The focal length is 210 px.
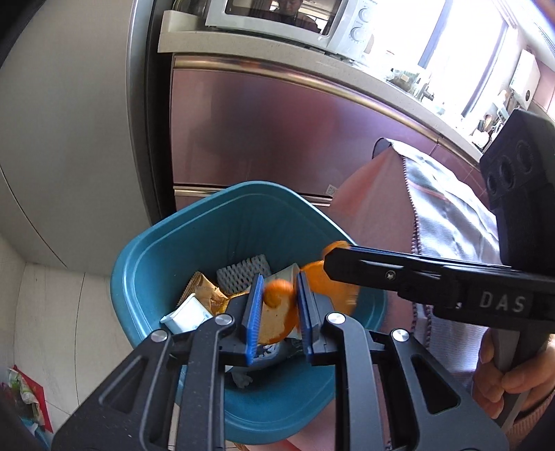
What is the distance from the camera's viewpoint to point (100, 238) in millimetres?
434

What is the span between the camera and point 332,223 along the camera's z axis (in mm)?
206

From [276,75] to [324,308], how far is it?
388mm

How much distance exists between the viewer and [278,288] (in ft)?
0.351

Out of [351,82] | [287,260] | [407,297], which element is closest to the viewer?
[407,297]

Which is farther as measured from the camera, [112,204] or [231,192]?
[112,204]

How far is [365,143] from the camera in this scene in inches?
18.49

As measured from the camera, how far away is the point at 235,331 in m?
0.073

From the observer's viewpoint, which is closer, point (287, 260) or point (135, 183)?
point (287, 260)

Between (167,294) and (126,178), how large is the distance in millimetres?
273

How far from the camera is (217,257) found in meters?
0.248

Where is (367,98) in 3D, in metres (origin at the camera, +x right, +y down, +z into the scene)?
(0.190, -0.273, 0.374)

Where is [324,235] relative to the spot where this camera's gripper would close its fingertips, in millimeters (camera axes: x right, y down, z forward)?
(46, -23, 84)

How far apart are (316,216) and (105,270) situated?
77.2 cm

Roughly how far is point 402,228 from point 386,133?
1.216ft

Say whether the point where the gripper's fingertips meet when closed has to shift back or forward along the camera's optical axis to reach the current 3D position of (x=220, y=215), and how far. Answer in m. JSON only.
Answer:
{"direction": "forward", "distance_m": 0.079}

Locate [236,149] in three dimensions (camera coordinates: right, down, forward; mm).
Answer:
(-94, -164, 440)

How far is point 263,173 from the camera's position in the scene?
0.506 metres

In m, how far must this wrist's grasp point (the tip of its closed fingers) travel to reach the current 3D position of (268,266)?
0.139

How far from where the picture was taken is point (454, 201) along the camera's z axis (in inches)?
8.30

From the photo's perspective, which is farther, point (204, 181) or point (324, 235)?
point (204, 181)

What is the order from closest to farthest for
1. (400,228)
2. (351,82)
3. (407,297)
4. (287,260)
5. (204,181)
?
1. (407,297)
2. (400,228)
3. (287,260)
4. (351,82)
5. (204,181)

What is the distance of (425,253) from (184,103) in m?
0.440

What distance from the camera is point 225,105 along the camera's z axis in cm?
35.5

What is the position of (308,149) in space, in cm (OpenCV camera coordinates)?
(6.8, -17.3, 46.8)

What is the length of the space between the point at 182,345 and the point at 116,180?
0.407 metres

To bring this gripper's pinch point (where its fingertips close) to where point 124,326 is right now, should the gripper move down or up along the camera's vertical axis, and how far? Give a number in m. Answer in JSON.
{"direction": "down", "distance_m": 0.034}
